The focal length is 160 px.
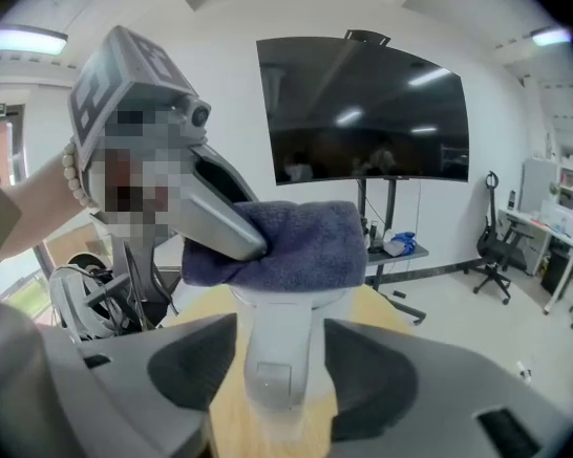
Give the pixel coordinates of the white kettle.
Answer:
(276, 302)

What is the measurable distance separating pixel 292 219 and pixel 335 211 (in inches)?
1.22

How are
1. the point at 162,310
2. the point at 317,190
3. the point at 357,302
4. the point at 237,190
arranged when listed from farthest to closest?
the point at 317,190
the point at 162,310
the point at 357,302
the point at 237,190

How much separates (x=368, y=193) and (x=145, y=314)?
63.90 inches

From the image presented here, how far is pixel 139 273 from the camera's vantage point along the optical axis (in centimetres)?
66.2

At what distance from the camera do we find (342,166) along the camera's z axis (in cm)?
66.5

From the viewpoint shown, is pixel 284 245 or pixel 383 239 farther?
pixel 383 239

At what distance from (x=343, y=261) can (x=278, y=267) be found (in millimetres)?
46

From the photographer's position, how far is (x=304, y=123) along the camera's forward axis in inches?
23.57

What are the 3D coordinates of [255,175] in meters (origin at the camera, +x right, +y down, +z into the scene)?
(-0.217, -0.381, 1.083)

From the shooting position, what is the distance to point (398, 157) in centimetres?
64.6

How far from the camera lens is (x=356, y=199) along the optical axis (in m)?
1.10

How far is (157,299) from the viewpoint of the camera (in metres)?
0.70

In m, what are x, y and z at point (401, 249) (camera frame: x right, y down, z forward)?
(0.591, 0.100, 0.709)

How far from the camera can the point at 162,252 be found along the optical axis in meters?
1.30

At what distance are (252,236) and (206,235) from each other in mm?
29

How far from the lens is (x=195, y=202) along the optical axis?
0.08m

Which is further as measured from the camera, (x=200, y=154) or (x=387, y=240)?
(x=387, y=240)
